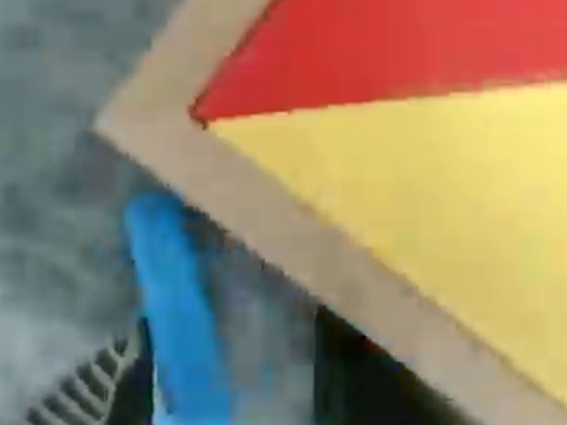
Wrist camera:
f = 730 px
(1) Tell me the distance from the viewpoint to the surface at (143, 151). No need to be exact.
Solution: Roughly 0.10 metres.
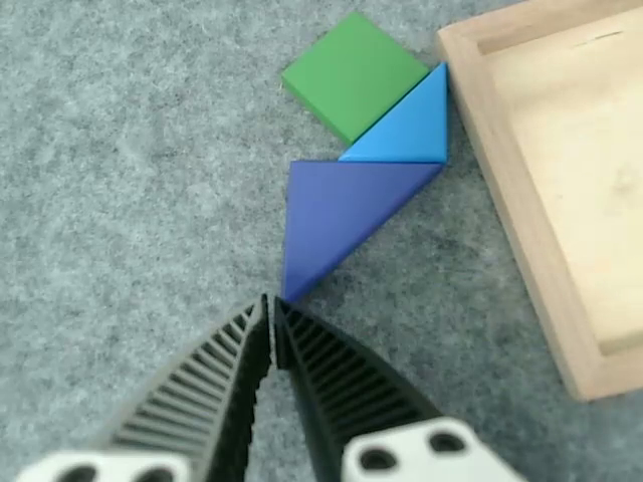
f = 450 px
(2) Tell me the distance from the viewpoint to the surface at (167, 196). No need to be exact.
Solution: Roughly 0.16 metres.
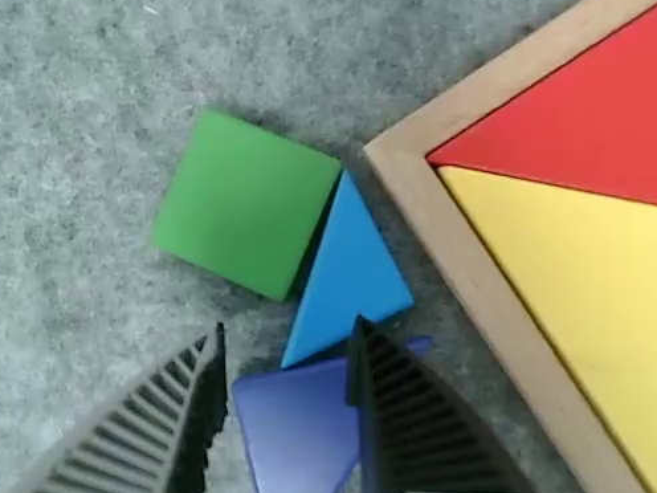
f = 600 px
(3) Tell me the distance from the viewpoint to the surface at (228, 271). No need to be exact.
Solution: Roughly 0.14 metres.
